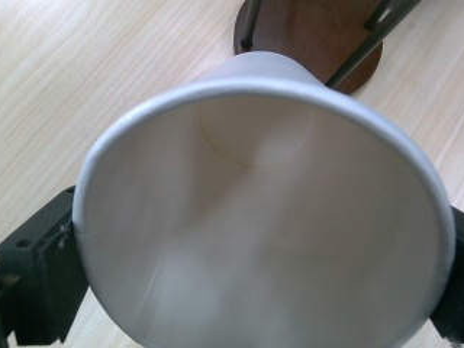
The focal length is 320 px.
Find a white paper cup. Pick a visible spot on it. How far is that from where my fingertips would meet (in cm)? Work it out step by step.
Where the fingertips would meet: at (234, 195), depth ≈ 11.4 cm
White paper cup: at (264, 219), depth ≈ 12.3 cm
Ahead = object depth - fingertip depth = 12.3 - 11.4 = 0.9 cm
Right of the fingertips ≈ 1.3 cm
Down from the fingertips ≈ 1.0 cm
Straight-line distance = sqrt(ahead^2 + right^2 + down^2) = sqrt(0.9^2 + 1.3^2 + 1.0^2) = 1.9 cm
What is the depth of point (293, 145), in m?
0.15
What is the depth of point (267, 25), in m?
0.23
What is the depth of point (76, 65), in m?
0.23
